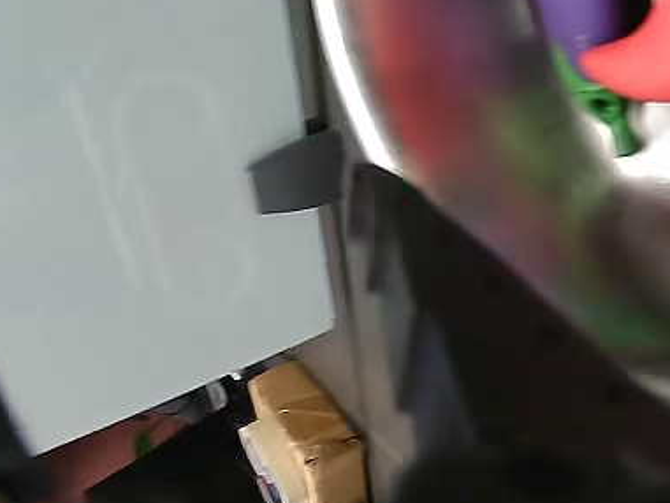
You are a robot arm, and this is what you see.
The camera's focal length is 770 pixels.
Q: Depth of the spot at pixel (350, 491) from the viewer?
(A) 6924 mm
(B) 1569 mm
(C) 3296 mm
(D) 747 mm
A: (D) 747 mm
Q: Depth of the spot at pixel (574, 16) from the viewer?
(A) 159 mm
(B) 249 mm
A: (B) 249 mm
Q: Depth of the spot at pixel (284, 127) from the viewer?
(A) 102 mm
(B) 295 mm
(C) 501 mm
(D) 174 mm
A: (C) 501 mm
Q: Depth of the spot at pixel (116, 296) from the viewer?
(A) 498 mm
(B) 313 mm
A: (A) 498 mm
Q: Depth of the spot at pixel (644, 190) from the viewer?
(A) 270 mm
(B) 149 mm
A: (A) 270 mm
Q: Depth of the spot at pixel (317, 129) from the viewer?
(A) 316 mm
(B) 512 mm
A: (B) 512 mm
